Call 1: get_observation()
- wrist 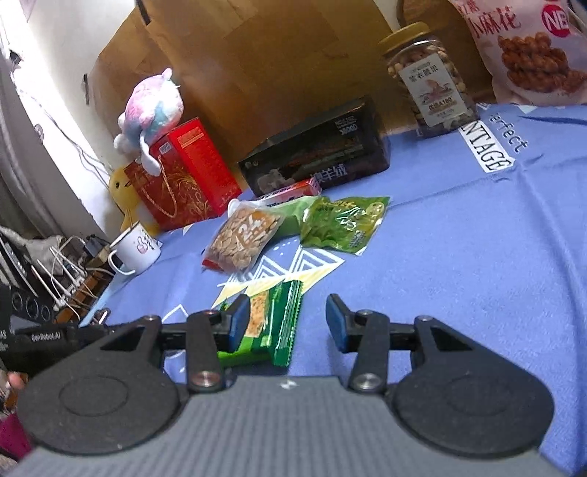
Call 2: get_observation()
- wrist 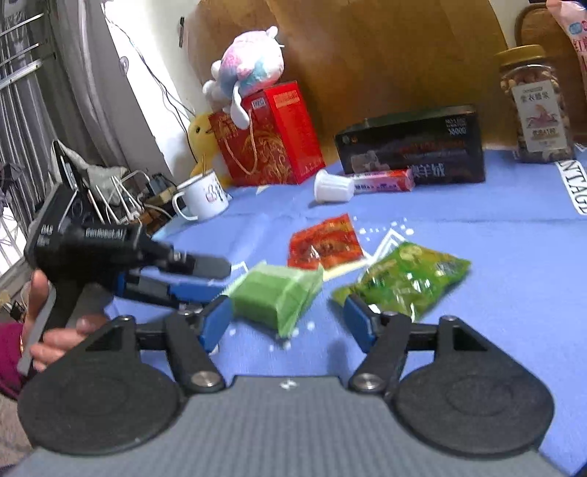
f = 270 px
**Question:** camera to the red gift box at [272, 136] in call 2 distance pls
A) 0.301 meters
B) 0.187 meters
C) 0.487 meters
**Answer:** C

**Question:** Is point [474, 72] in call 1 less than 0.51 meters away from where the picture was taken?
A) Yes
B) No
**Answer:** A

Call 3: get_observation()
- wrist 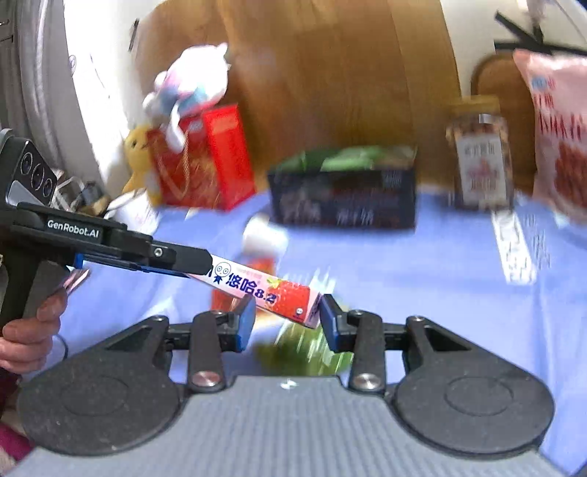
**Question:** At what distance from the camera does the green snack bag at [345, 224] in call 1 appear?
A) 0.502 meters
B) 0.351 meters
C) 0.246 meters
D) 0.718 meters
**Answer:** C

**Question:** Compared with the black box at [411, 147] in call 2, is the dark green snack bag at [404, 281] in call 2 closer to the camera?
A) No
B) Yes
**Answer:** B

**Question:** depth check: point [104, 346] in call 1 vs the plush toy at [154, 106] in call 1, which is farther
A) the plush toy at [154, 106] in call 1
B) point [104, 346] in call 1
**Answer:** A

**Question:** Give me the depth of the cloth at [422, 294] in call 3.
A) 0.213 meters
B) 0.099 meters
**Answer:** A

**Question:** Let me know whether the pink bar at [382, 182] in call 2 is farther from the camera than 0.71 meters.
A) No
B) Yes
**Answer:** A

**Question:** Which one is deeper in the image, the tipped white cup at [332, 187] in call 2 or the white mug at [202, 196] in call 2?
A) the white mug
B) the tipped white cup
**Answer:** A

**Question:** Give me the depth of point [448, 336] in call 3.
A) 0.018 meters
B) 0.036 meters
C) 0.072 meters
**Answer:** C

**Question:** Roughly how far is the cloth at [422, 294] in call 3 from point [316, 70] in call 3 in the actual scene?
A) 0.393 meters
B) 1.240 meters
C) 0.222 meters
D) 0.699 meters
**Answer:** A

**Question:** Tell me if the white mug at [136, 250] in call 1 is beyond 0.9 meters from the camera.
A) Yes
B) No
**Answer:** B

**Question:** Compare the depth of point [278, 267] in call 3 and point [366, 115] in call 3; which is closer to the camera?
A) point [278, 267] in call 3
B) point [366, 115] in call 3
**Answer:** A

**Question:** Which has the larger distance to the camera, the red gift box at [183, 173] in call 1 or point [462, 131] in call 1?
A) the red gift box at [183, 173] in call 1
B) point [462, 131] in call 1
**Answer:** A

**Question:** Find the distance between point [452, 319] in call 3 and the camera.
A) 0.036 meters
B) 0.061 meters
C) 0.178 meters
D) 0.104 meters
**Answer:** C

